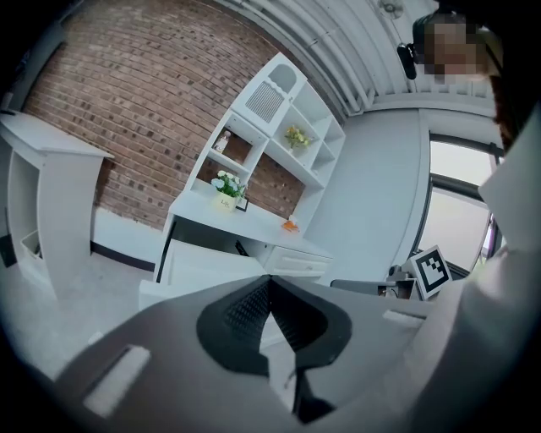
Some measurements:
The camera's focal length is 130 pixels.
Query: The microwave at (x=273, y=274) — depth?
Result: not visible
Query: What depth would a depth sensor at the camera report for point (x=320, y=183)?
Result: 109.5 centimetres
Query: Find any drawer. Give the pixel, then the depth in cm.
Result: (x=199, y=268), 31.4 centimetres
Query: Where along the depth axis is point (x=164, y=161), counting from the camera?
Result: 68.9 centimetres
